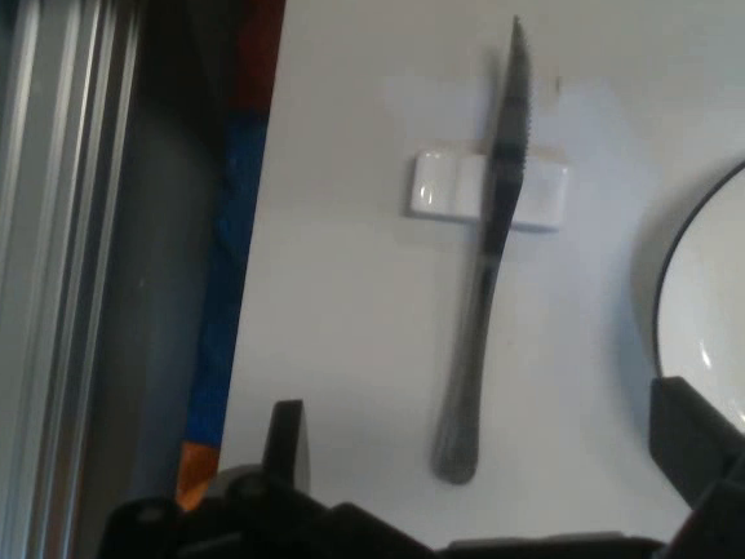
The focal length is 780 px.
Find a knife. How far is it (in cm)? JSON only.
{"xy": [456, 440], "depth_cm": 39.0}
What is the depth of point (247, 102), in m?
0.648
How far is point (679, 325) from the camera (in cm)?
35.2
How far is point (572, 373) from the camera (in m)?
0.380
